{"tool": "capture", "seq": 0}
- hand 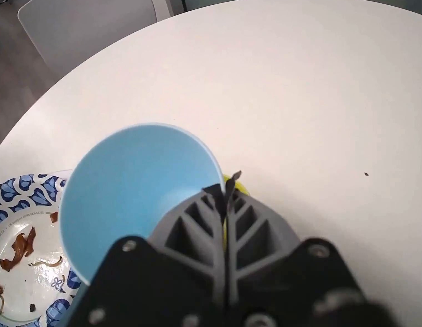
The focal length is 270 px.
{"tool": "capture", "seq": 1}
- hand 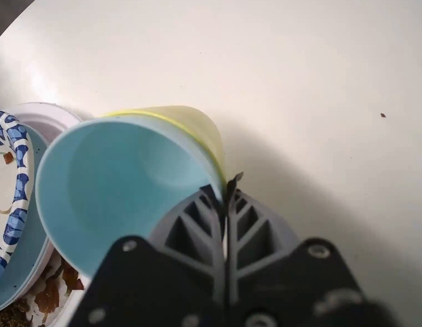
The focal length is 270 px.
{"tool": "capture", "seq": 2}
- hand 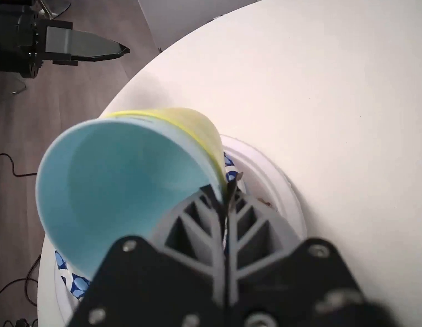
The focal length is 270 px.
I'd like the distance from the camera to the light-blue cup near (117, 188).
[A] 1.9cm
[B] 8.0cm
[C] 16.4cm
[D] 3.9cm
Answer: C
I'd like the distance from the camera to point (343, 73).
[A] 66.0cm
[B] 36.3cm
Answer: B
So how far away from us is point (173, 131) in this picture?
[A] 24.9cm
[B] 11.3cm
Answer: B
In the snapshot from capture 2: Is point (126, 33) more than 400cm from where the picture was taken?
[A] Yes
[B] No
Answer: B
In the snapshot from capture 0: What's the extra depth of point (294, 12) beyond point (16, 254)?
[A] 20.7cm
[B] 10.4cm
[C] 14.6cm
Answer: A
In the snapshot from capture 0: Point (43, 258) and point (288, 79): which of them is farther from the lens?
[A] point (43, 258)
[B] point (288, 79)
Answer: B
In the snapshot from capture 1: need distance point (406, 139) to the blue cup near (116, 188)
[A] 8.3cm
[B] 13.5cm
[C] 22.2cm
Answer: C
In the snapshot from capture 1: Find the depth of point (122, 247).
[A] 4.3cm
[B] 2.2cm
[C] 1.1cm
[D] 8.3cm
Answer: D
